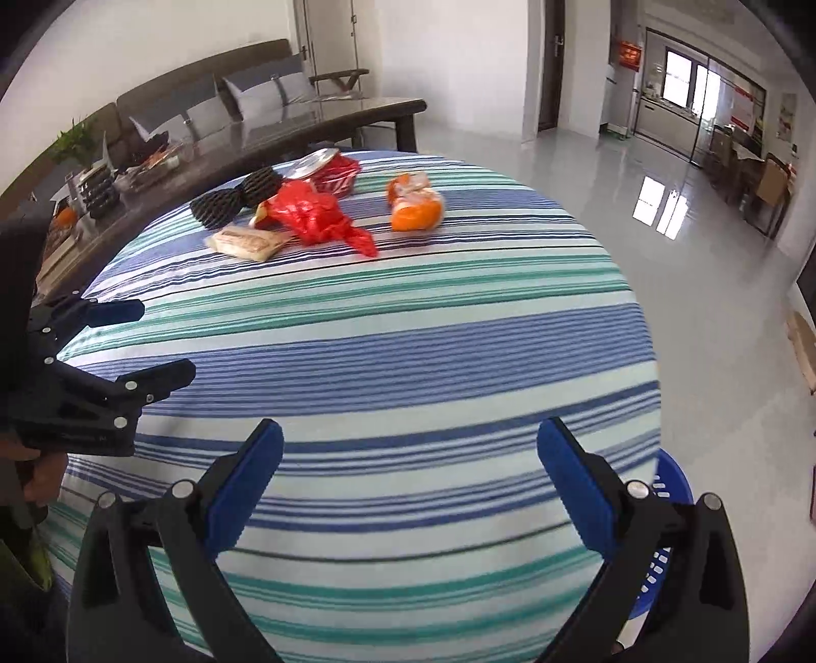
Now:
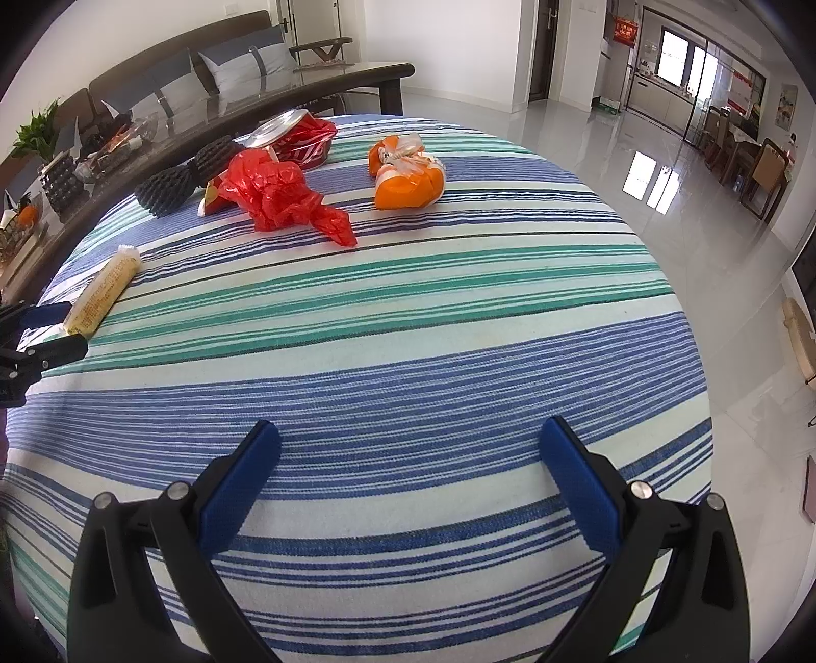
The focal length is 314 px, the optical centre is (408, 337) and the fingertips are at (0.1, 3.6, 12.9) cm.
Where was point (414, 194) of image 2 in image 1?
[421, 220]
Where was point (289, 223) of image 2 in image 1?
[328, 239]
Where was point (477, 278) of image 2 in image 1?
[466, 278]
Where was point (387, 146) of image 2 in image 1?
[401, 182]
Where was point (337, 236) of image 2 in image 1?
[364, 249]
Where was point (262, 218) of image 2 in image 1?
[306, 234]
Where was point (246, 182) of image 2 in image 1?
[295, 206]
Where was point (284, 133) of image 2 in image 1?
[319, 169]
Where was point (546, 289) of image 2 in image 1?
[519, 286]
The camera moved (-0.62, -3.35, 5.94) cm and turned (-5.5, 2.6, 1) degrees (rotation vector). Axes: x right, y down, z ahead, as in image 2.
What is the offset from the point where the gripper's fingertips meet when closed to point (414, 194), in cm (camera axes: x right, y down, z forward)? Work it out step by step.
Same point in image 1: (421, 220)
Lens distortion: too large to triangulate
Depth by eye: about 16.3 cm
Right of the camera: about 0.4 cm
Down from the camera: about -8.1 cm
From the fingertips = (right, down, depth) - fingertips = (0.4, -8.1, 16.3) - (0.1, 3.6, 12.9) = (0.3, -11.7, 3.4) cm
Would closing now pinch that exact spot? no
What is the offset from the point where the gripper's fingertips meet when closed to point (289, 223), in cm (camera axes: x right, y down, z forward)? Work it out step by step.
Same point in image 1: (328, 239)
Lens distortion: too large to triangulate
Depth by eye: about 17.7 cm
Right of the camera: about -7.4 cm
Down from the camera: about -7.1 cm
From the fingertips = (right, down, depth) - fingertips = (-7.4, -7.1, 17.7) - (0.1, 3.6, 12.9) = (-7.5, -10.7, 4.8) cm
Would closing now pinch that exact spot? no
